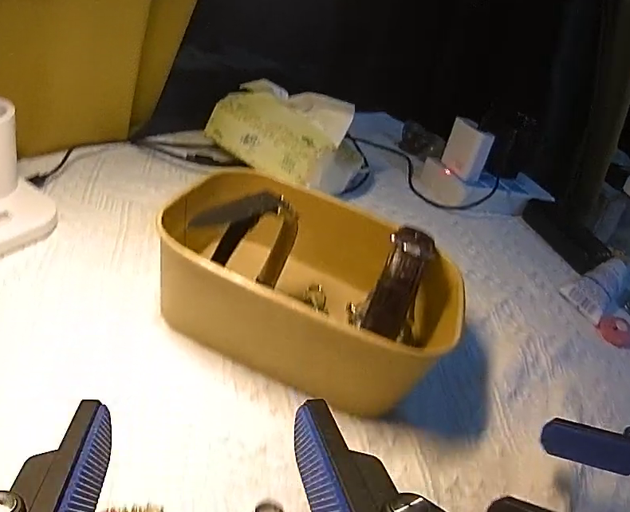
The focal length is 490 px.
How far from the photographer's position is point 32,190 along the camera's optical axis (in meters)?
0.303

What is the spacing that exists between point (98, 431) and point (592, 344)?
16.14 inches

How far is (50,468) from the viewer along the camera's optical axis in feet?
0.253

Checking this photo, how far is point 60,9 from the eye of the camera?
0.296m

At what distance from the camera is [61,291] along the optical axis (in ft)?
0.816

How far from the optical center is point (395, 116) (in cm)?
84.1

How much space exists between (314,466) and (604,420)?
306 mm

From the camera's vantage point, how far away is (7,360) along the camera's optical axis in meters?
0.197

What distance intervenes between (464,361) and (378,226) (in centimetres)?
10.4

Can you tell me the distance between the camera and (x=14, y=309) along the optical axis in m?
0.225

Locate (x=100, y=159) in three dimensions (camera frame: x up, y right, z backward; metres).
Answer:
(0.086, -0.182, -0.389)

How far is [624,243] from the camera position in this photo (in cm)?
50.9

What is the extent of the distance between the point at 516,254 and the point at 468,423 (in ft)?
0.843

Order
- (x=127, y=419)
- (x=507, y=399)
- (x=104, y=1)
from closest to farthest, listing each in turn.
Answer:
(x=127, y=419), (x=507, y=399), (x=104, y=1)

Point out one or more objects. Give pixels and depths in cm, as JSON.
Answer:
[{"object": "tan rounded-rectangular tub", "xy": [289, 344], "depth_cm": 22.7}]

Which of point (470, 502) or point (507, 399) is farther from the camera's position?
point (507, 399)

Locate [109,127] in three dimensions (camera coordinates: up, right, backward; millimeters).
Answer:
(119, -180, -404)

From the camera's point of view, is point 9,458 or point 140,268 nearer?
point 9,458
